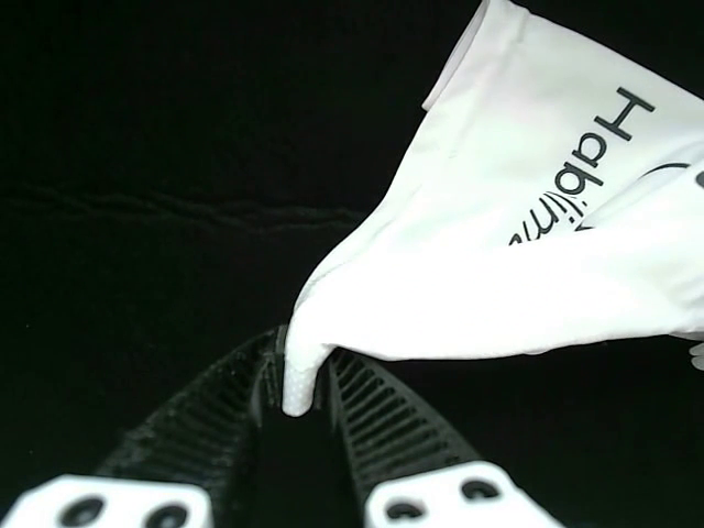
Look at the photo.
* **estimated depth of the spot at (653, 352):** 20.2 centimeters
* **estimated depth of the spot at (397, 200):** 21.0 centimeters
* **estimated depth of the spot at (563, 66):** 20.1 centimeters
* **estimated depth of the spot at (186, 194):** 24.4 centimeters
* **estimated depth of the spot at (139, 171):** 24.7 centimeters
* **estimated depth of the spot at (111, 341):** 25.1 centimeters
